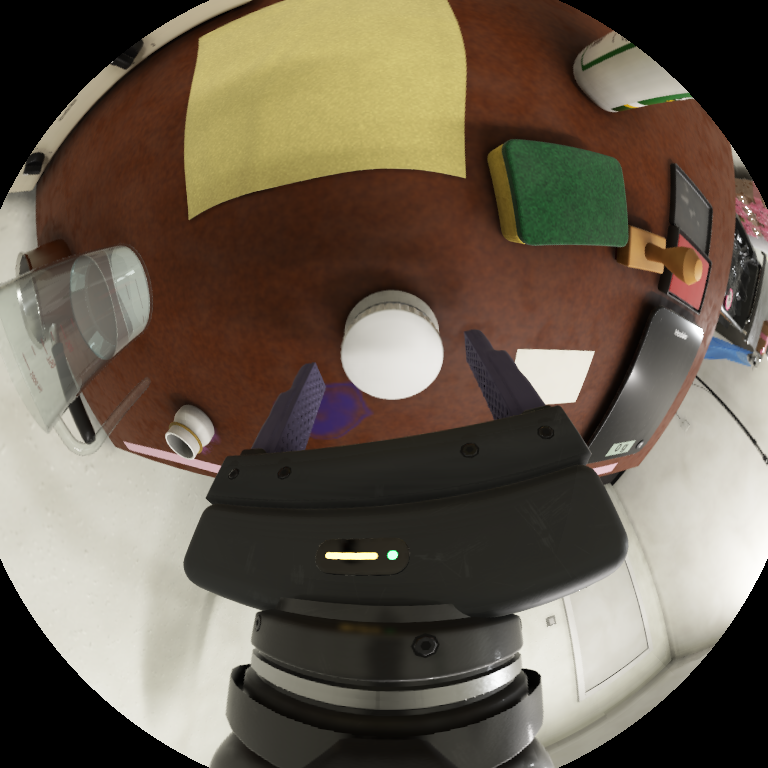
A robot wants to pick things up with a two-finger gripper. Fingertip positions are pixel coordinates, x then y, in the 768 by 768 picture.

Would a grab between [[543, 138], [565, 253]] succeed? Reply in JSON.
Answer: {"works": true}

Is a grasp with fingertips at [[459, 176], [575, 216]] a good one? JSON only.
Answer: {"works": false, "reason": "finger_hits_object"}

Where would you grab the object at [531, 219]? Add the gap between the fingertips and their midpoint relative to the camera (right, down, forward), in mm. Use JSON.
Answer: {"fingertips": [[545, 138], [563, 255]], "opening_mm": 87, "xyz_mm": [115, -124, 107]}

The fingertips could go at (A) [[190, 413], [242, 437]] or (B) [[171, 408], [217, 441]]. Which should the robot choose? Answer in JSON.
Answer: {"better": "B", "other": "finger_hits_object"}

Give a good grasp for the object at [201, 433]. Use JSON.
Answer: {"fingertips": [[170, 405], [216, 445]]}

